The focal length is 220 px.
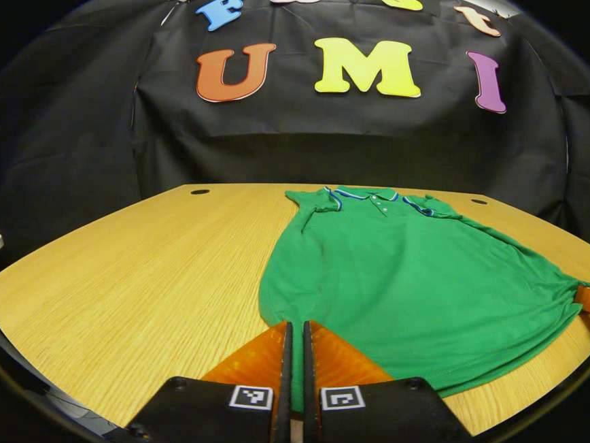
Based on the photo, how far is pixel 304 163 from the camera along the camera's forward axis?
667 mm

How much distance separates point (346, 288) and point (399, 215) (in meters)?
0.251

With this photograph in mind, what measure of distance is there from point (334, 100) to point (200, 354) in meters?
0.744

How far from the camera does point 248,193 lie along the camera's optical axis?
0.550 meters

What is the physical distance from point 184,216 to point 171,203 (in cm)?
14.0

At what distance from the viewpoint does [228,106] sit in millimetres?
625

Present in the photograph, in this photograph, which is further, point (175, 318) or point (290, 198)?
point (290, 198)

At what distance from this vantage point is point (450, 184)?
61.3 centimetres

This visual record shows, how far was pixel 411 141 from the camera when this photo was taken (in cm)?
58.6

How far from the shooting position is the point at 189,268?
22.8 cm

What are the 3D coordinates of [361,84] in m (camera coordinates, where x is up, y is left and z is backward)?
(0.503, -0.209, -0.546)

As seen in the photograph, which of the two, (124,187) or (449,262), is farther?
(124,187)

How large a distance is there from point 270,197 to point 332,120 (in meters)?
0.353

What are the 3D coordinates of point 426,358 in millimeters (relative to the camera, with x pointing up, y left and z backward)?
(-111, -94, -104)

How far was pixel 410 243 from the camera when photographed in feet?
0.883

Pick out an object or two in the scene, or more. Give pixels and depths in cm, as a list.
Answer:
- wooden table [136, 285]: 18.7 cm
- green polo shirt [409, 270]: 21.1 cm

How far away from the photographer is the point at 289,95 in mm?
600
